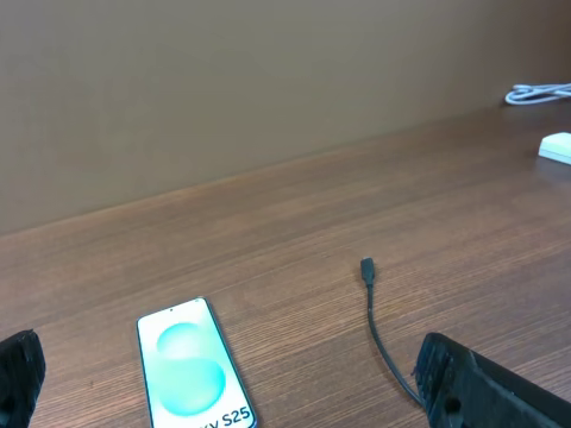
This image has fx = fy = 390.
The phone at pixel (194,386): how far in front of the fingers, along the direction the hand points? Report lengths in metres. Roughly 0.131 metres ahead of the tips.
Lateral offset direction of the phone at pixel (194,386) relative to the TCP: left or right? Pretty sure it's left.
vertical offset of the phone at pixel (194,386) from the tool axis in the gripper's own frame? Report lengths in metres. Move 0.170 metres down.
